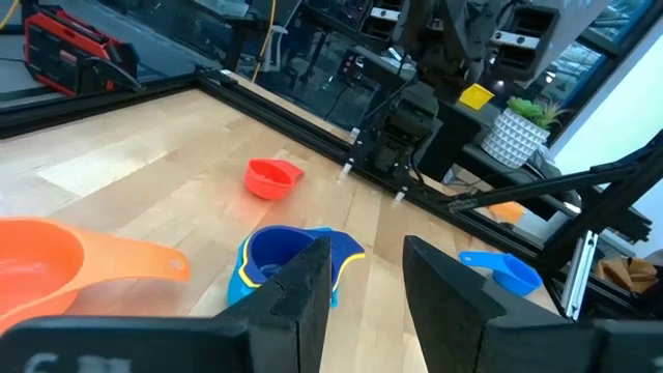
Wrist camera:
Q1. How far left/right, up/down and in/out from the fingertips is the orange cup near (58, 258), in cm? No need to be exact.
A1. left 20 cm, down 7 cm, forward 10 cm

